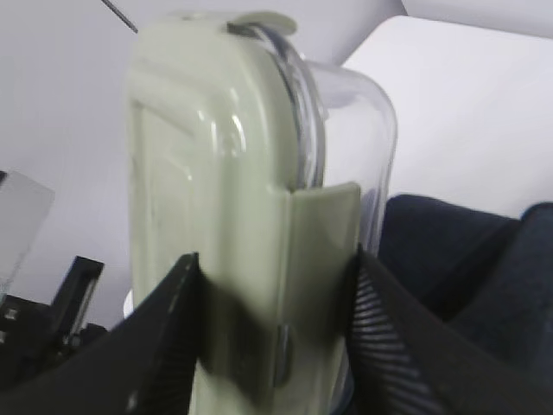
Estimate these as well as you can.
**Pick the nearer of the surface at (x=492, y=163) and the surface at (x=252, y=312).**
surface at (x=252, y=312)

**Estimate the distance between the camera and the surface at (x=122, y=274). (in centimetres) Just the number.**
69.7

**Could you estimate how far the surface at (x=490, y=54) is from the camera in centimetres? Just the number.**
50.8

**From the surface at (x=490, y=54), how far is the surface at (x=24, y=237) in centimetres? Just the number.**
51.8

**How far from the camera would you say the surface at (x=24, y=237) is in centimetres? Just the number.**
18.5

**When you look at this photo, can you tell me which of the two, the surface at (x=36, y=200) or the surface at (x=425, y=60), is positioned farther away from the camera that took it?**
surface at (x=425, y=60)

